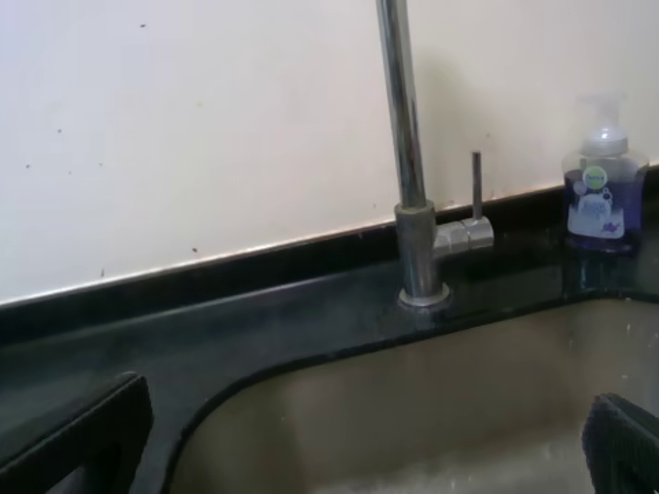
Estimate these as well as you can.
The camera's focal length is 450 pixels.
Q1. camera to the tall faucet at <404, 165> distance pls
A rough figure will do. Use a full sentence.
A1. The tall faucet at <404, 165> is at a depth of 40 cm.

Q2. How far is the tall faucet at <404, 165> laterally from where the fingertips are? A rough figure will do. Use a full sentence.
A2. Taken left-right from the claw, the tall faucet at <404, 165> is located 3 cm to the right.

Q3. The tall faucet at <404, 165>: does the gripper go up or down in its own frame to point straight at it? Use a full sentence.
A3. To aim directly at the tall faucet at <404, 165>, the end effector must shift, in its own frame, down.

